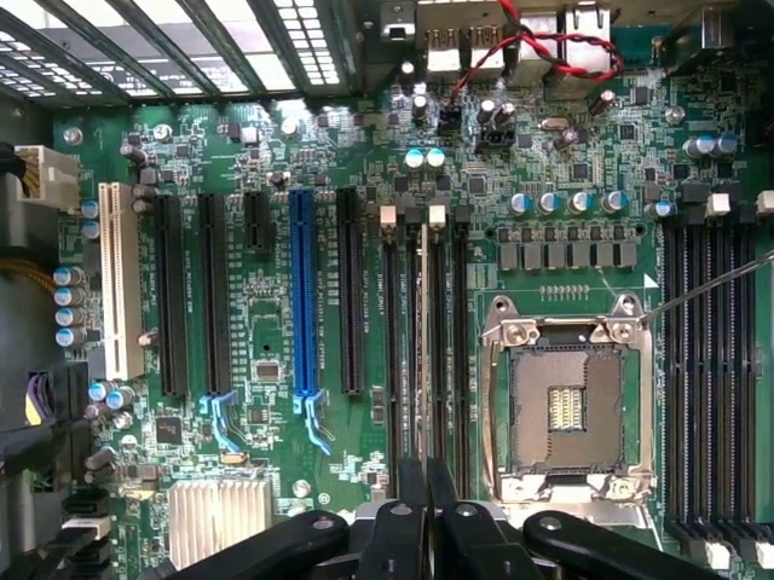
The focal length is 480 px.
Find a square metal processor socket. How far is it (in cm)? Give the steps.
Pixel: (567, 405)
Edge pixels: (566, 347), (566, 473)
Apparent span = 473 - 347 = 126 px
Physical span ~ 5.7 cm
Depth = focal length * physical span / apparent span = 480 * 5.7 / 126 = 21.7 cm
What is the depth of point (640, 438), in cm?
21.3
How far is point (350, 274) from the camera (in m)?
0.210
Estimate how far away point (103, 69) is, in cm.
18.5
